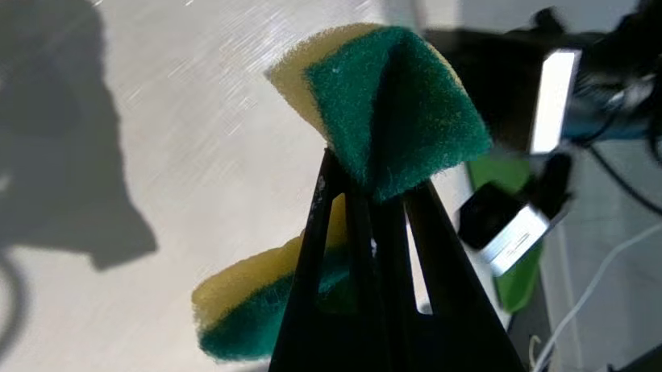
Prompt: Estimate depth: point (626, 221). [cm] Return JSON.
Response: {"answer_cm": 102}

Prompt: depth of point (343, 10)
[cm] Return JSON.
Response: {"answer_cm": 50}

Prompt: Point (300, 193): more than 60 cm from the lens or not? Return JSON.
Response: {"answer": false}

